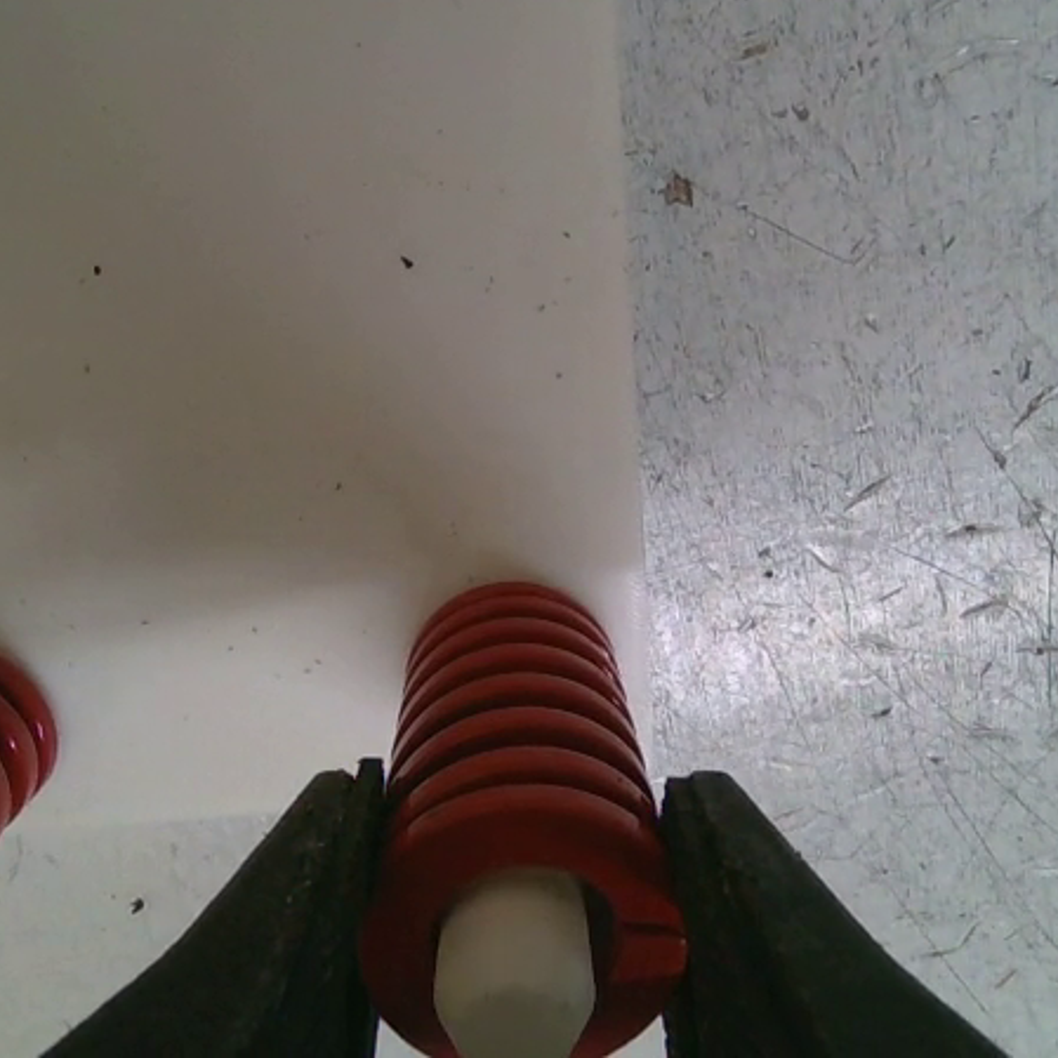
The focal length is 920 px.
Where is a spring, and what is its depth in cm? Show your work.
Location: (517, 774)
Opposite edges: (389, 820), (653, 820)
Apparent size = 653 − 389 = 264 px
Actual size ≈ 2.5 cm
Depth = focal length × actual size / apparent size = 920 × 2.5 / 264 = 8.7 cm
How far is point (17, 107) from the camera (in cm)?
10.9
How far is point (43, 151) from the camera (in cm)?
11.2
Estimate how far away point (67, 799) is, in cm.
15.4
